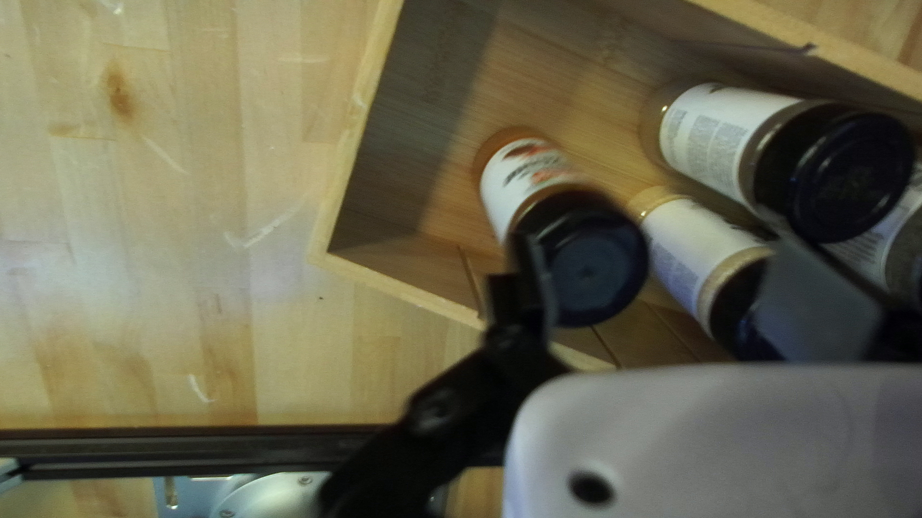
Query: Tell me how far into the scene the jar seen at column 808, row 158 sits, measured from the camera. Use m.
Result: Approx. 0.160 meters.
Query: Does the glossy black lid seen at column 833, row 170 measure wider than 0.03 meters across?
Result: Yep.
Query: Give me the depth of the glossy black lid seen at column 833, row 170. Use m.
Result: Approx. 0.160 meters.
